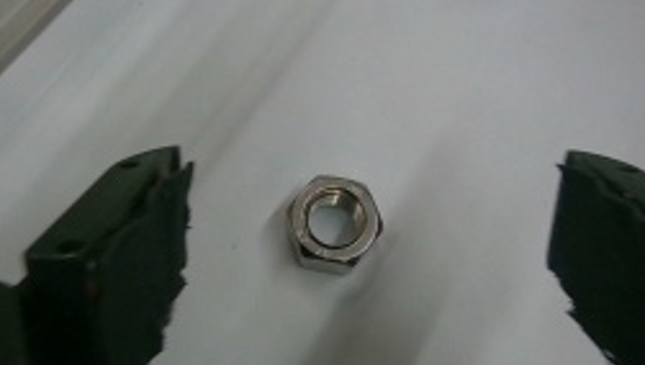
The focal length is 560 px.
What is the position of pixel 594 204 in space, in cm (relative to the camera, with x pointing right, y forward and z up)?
(4.2, 8.5, -0.3)

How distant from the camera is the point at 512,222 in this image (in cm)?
14.9

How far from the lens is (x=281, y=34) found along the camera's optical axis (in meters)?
0.16

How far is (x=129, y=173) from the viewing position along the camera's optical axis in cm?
8.9

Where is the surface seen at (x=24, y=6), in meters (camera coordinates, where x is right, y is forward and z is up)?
(-0.086, 0.158, 0.051)

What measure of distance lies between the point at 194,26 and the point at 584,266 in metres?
0.12

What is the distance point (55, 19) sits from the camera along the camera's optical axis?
0.16 metres

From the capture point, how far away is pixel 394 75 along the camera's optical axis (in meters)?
0.16

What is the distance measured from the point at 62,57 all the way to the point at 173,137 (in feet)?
0.13

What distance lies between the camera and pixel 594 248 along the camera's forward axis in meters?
0.09

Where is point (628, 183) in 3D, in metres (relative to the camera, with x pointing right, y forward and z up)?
(0.045, 0.083, 0.000)

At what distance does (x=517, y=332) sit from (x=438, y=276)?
2.4 cm

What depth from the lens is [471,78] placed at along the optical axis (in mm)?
163

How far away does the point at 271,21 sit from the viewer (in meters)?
0.16

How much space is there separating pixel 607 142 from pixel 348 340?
3.68 inches

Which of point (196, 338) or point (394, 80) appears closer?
point (196, 338)

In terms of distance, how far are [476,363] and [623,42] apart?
0.11 m

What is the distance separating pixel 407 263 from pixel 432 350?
0.072 feet

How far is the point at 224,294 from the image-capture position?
136 millimetres

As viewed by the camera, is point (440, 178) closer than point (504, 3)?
Yes

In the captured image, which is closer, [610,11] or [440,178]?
[440,178]
